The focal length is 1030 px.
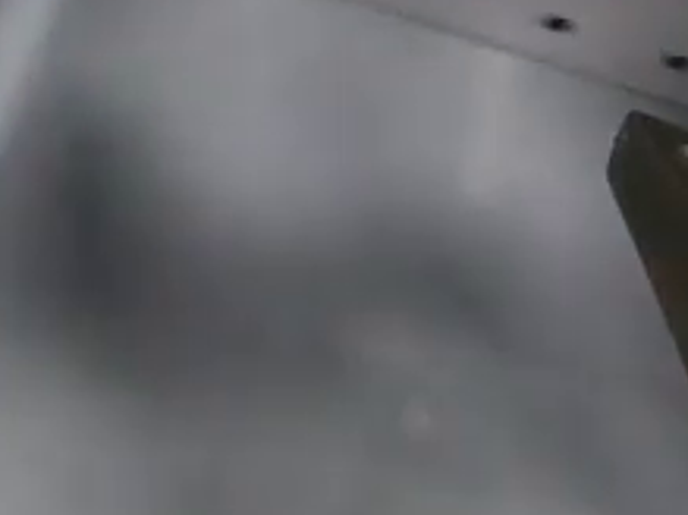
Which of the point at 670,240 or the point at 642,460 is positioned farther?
the point at 642,460

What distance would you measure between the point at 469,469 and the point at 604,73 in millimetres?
83

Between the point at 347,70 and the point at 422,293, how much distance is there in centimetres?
4.7

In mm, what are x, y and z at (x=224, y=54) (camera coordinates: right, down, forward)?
(-25, -42, 208)

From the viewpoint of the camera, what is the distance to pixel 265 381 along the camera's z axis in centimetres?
19.7

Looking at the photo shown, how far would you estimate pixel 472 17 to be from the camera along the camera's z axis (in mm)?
208

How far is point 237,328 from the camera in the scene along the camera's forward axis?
0.198 m

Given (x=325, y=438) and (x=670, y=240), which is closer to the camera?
(x=670, y=240)

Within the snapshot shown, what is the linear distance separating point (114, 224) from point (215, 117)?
0.030 metres

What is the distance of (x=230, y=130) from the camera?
20.6 centimetres

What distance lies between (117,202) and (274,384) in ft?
0.153

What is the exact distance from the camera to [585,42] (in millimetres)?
208

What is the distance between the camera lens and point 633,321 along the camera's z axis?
0.216 meters

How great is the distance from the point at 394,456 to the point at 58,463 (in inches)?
2.43

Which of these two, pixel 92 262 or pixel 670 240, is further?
pixel 92 262

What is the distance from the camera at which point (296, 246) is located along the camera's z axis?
205 millimetres

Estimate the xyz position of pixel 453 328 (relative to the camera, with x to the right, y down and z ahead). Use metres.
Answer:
(0.020, 0.013, 0.207)

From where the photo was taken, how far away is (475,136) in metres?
0.214

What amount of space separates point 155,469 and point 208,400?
0.016 m

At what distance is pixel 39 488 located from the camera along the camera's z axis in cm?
18.2

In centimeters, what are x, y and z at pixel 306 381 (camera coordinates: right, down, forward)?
(-0.8, 2.3, 19.9)
